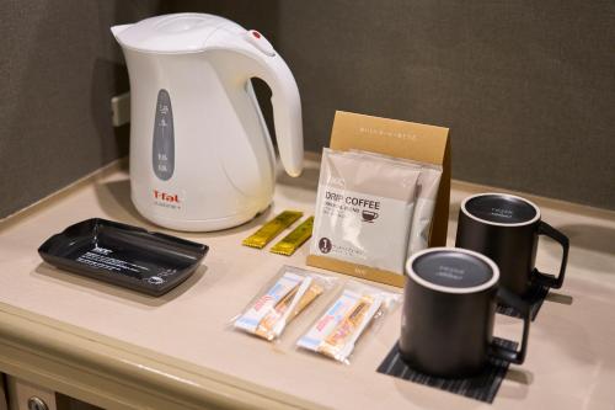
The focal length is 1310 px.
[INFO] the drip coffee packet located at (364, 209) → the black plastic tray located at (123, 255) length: 23.6 cm.
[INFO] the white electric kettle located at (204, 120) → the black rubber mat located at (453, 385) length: 35.7 cm.
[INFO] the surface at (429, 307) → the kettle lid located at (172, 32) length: 37.5 cm.
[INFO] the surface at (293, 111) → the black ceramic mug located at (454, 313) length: 29.1 cm.
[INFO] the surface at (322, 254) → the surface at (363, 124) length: 12.6 cm.
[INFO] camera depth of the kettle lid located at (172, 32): 122.5 cm.
